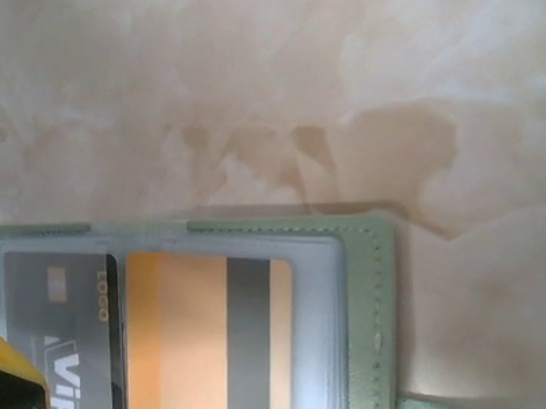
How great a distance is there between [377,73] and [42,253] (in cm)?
12.2

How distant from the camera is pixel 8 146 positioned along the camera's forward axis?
0.198 meters

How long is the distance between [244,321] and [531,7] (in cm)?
9.6

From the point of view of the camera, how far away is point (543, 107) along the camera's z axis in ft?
0.344

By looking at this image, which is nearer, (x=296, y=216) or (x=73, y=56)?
(x=296, y=216)

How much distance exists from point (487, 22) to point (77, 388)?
152 millimetres

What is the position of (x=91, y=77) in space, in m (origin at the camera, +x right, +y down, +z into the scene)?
(-0.058, -0.040, 0.174)

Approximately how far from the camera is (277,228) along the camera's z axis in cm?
13.6

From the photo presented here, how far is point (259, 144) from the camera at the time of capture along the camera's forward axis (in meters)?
0.140

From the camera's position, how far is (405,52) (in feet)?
0.393

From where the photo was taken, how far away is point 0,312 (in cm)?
18.7

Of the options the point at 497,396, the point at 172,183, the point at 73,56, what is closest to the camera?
the point at 497,396

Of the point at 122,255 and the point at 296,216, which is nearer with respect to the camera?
the point at 296,216

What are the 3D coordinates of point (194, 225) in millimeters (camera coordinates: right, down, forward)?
(-22, 6, 151)

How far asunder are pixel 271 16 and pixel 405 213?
0.198 ft

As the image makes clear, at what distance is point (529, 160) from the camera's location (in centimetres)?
10.6

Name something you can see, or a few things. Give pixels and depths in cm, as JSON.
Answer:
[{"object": "card holder", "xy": [370, 317], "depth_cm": 12.3}]

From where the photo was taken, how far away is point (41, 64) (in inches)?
7.39
